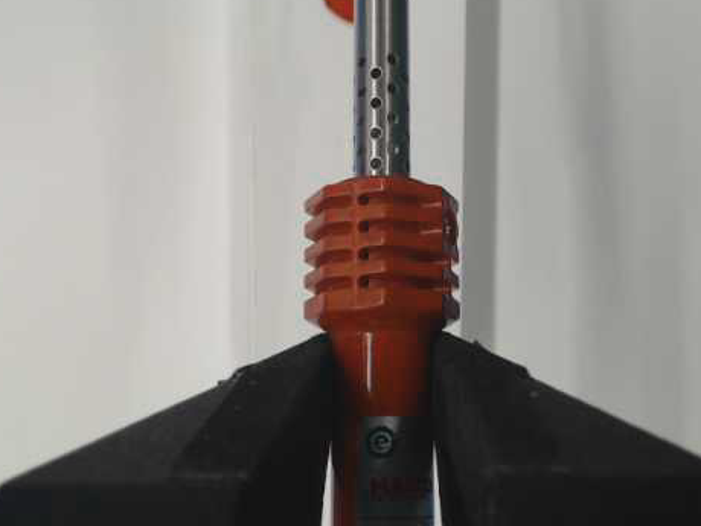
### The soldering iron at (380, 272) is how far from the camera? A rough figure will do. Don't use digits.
One hundred fifty-two millimetres.

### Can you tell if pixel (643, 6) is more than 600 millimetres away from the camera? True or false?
False.

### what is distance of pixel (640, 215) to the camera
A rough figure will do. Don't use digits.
Two hundred ninety millimetres.

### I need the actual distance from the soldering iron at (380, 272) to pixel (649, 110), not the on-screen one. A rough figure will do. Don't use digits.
One hundred sixty-five millimetres.

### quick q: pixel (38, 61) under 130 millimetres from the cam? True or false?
False.

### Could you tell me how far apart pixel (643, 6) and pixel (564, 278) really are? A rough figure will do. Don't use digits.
Eighty-one millimetres.

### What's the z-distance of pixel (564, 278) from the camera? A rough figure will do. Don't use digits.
Two hundred eighty-nine millimetres.

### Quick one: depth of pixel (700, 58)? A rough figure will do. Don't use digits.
Two hundred eighty-eight millimetres.

